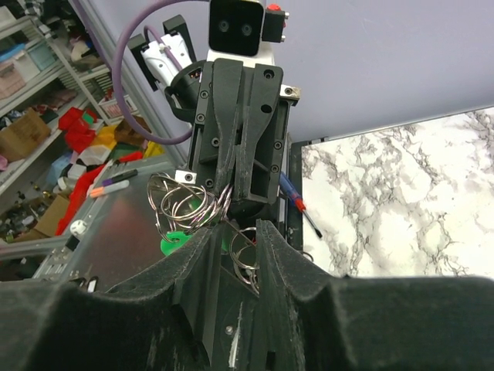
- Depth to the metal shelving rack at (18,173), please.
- approximately 182.3 centimetres
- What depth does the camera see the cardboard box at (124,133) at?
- approximately 221.9 centimetres
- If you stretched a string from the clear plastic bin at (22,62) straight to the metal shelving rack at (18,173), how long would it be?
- approximately 82.0 centimetres
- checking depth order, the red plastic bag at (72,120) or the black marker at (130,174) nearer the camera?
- the black marker
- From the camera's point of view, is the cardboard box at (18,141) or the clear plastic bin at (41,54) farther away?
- the clear plastic bin
